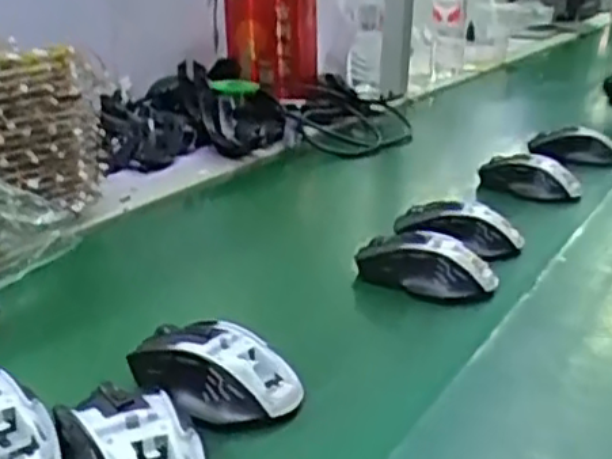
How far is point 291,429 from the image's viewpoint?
49.8 centimetres

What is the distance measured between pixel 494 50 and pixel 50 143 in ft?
5.481

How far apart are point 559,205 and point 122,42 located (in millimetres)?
735

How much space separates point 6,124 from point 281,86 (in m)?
0.637

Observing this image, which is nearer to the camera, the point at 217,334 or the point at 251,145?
the point at 217,334

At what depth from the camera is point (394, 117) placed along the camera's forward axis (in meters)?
1.272

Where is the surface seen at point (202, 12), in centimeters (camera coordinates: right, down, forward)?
(-16.0, -33.5, 127.9)

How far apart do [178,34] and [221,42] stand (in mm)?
138

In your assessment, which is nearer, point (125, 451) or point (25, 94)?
point (125, 451)

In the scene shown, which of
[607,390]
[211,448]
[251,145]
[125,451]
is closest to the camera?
[125,451]

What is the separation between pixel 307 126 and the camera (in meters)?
1.120

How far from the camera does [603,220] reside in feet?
2.776

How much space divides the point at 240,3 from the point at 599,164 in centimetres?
63.9

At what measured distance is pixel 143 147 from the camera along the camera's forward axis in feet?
3.528

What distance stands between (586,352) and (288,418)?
8.69 inches

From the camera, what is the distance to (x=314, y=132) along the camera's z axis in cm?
111.8

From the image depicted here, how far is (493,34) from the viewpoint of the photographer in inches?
84.82

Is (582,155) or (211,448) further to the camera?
(582,155)

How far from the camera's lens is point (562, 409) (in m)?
0.501

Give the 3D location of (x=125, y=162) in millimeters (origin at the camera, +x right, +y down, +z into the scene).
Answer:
(-225, -84, 1027)

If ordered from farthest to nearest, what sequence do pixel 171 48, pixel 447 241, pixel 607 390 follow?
pixel 171 48
pixel 447 241
pixel 607 390

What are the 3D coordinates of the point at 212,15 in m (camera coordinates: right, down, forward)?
(-0.148, -0.338, 1.308)

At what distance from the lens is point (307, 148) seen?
1112 millimetres
